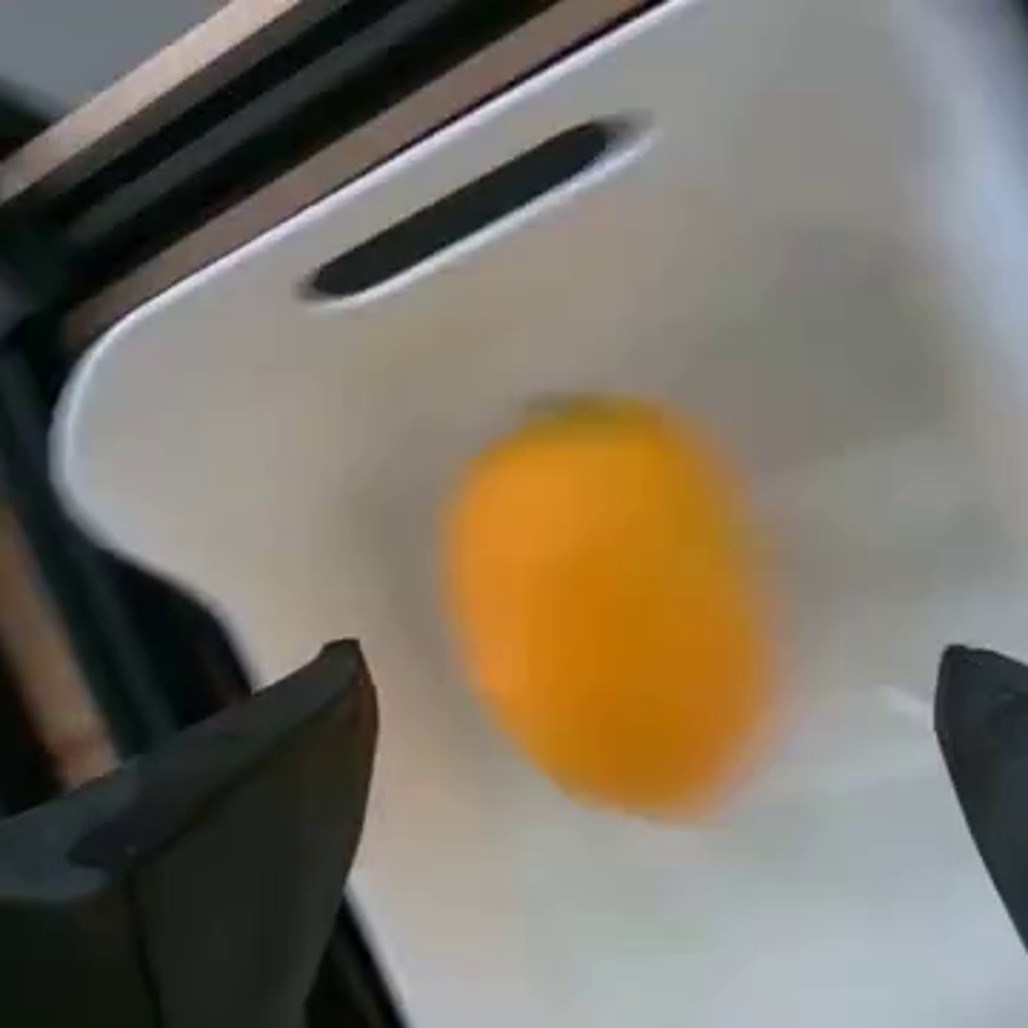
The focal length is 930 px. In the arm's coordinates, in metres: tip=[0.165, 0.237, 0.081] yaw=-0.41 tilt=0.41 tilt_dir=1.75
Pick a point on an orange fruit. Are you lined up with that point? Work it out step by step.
Orange fruit: at (606, 603)
Going straight down, the gripper lands at: (713, 627)
Gap right in the picture ≈ -0.018 m
Gap up in the picture ≈ 0.004 m
Picture right, in the arm's axes = (cos(yaw), sin(yaw)) = (cos(-0.41), sin(-0.41)) = (0.917, -0.399)
Picture up, in the arm's axes = (-sin(yaw), cos(yaw)) = (0.399, 0.917)
Move = gap right · picture right + gap up · picture up = -0.018 · (0.917, -0.399) + 0.004 · (0.399, 0.917) = (-0.015, 0.011) m
Target = tip + move = (0.165, 0.237) + (-0.015, 0.011) = (0.150, 0.248) m
Distance to move = √((-0.015)² + 0.011²) = 0.019 m
Lined up (within 0.02 m)? 0.019 < 0.02, so yes
